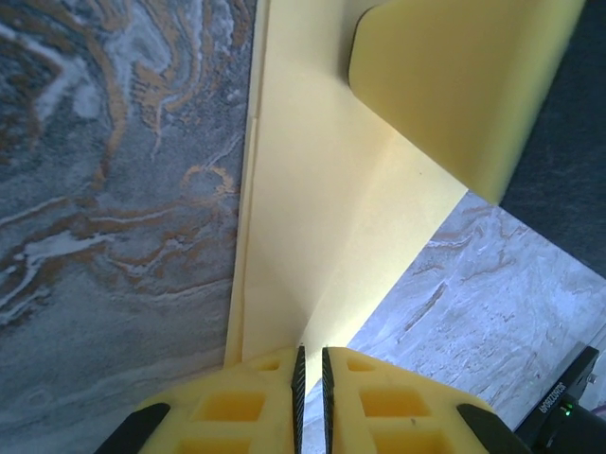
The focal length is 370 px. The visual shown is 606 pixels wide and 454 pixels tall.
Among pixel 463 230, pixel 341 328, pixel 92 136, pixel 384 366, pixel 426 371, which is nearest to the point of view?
pixel 92 136

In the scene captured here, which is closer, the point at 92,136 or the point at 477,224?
the point at 92,136

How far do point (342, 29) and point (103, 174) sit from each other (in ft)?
0.170

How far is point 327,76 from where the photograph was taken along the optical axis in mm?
75

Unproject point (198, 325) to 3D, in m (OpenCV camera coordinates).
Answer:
(-0.023, 0.020, 0.076)

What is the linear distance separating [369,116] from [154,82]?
4.8 centimetres

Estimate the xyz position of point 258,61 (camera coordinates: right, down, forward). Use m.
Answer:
(-0.009, -0.030, 0.066)

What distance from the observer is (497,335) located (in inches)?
7.64

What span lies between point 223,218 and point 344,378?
0.039 m

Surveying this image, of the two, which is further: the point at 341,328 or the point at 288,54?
the point at 341,328

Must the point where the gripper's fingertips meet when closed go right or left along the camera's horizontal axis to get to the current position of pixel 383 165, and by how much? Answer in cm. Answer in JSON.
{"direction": "right", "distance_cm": 1.8}

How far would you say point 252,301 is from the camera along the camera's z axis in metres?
0.083

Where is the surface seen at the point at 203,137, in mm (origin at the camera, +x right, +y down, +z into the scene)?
(-18, -16, 64)

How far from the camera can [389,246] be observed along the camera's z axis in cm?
10.9

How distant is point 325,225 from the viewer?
0.090 meters

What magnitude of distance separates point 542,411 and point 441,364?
238 mm

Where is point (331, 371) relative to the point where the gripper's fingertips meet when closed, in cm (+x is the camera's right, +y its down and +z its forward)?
(0.4, -0.6, -1.7)

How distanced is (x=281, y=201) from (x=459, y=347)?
0.130m

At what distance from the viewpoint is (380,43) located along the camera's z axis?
0.066m

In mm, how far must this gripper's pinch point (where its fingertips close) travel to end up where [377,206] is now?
45

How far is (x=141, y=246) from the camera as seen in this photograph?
6.4cm

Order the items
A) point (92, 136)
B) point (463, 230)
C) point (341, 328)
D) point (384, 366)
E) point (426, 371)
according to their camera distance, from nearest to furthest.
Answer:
point (92, 136), point (384, 366), point (341, 328), point (463, 230), point (426, 371)

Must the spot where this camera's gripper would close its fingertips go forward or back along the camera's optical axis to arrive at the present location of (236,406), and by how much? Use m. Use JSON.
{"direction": "back", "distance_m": 0.023}

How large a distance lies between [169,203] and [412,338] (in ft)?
0.344

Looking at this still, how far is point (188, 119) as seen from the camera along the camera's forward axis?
62mm

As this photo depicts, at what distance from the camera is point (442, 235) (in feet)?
0.411
